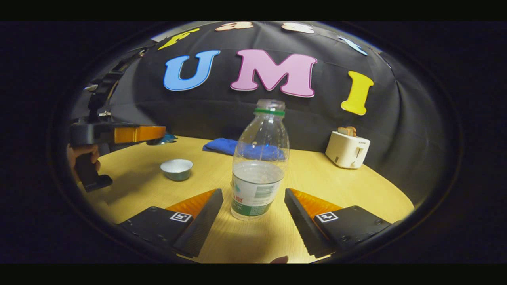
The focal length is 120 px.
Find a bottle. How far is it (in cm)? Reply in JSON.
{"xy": [261, 151], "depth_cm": 12.7}
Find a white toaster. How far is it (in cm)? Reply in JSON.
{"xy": [347, 147], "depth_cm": 41.6}
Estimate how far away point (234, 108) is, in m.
0.56
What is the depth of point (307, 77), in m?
0.41
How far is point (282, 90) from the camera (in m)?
0.47
